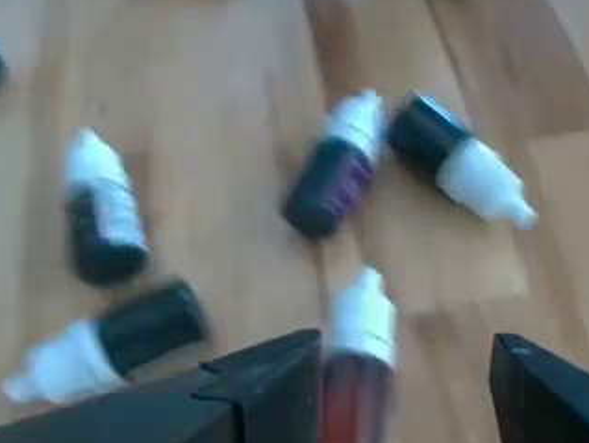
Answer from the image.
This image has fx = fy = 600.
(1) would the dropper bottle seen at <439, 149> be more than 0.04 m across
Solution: No.
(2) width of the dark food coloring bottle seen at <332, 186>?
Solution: 0.018 m.
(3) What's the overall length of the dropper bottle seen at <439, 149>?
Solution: 0.049 m.
